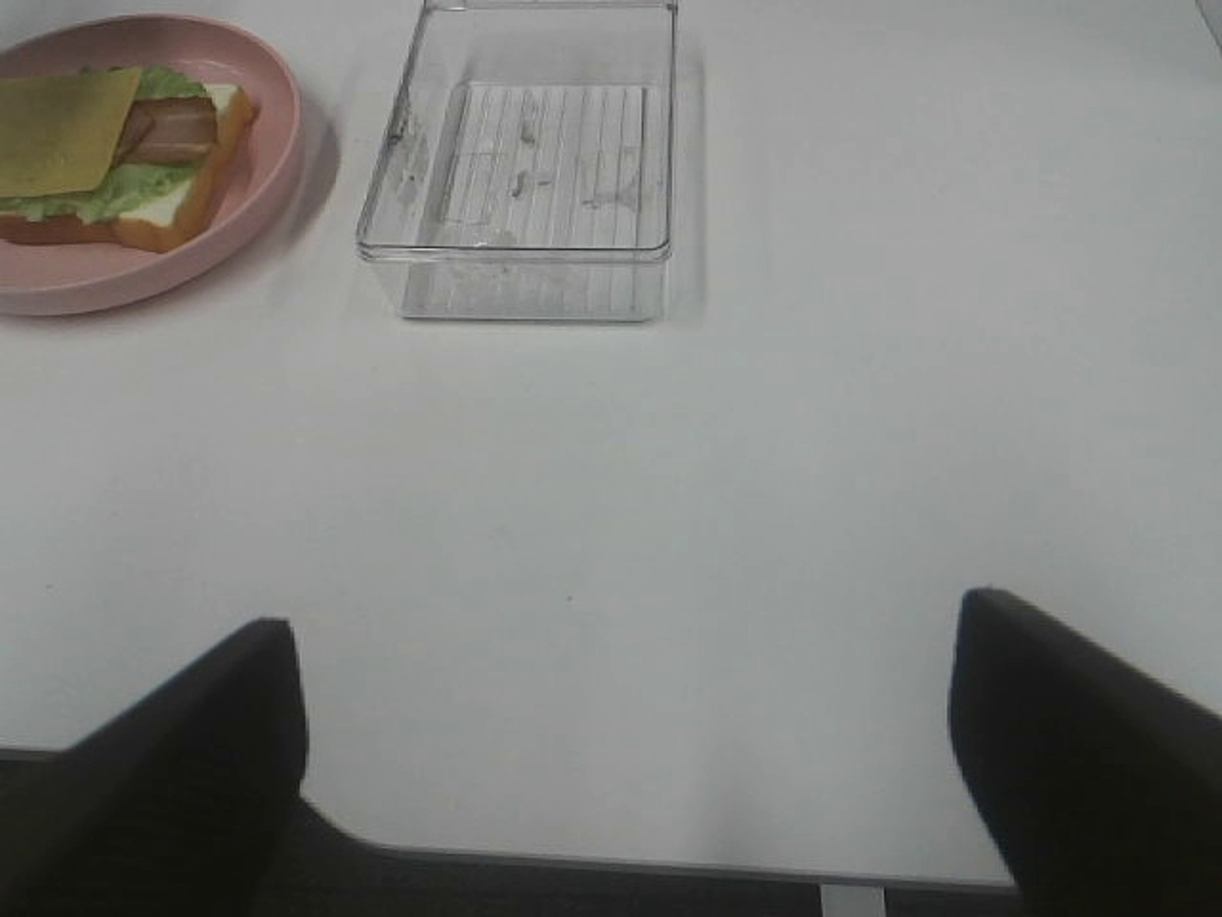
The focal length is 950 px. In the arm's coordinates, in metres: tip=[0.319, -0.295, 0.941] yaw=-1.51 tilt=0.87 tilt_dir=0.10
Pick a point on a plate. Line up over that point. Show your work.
Plate: at (44, 277)
Going straight down, the gripper lands at: (621, 842)
Gap right in the picture ~ -0.267 m
Gap up in the picture ~ 0.247 m
Picture right, in the arm's axes = (cos(yaw), sin(yaw)) = (cos(-1.51), sin(-1.51)) = (0.061, -0.998)
Picture up, in the arm's axes = (-sin(yaw), cos(yaw)) = (0.998, 0.061)
Move = gap right * picture right + gap up * picture up = -0.267 * (0.061, -0.998) + 0.247 * (0.998, 0.061) = (0.230, 0.282) m
New position = tip + move = (0.319, -0.295) + (0.230, 0.282) = (0.549, -0.013) m
Distance to move = sqrt(0.230**2 + 0.282**2) = 0.364 m
Already lined up (within 0.02 m)? 0.364 >= 0.02, so no
